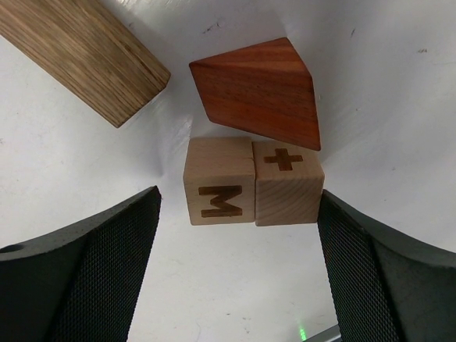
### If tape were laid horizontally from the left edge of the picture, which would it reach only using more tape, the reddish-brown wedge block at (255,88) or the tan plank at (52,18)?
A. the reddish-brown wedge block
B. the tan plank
A

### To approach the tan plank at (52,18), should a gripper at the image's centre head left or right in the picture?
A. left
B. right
A

